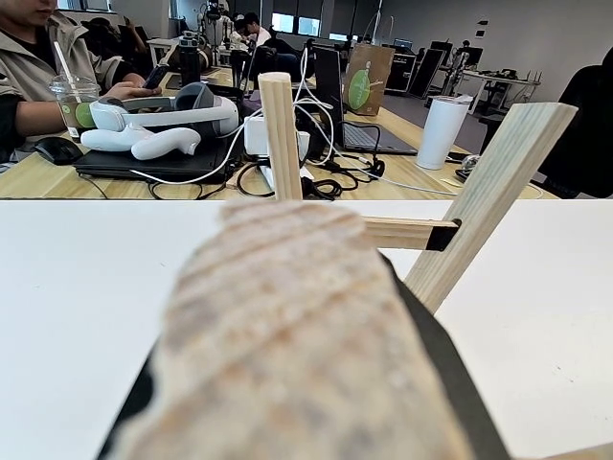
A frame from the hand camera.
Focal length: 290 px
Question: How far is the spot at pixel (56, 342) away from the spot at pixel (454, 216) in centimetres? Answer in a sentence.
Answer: The distance of the spot at pixel (56, 342) from the spot at pixel (454, 216) is about 34.0 centimetres.

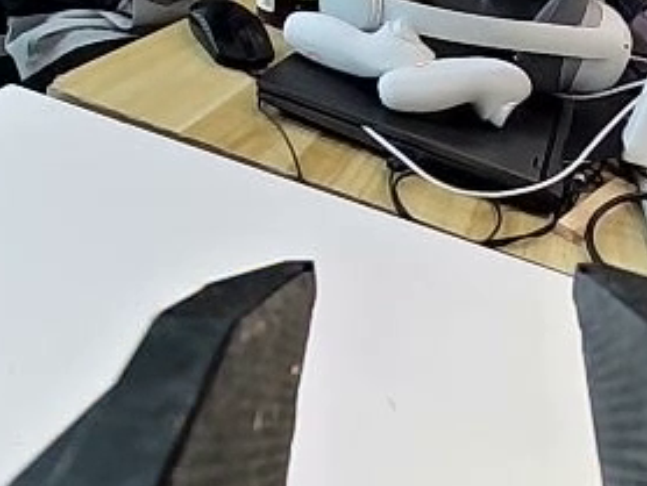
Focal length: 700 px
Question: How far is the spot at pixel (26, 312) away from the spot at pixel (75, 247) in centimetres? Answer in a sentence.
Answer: The distance of the spot at pixel (26, 312) from the spot at pixel (75, 247) is about 5.5 centimetres.

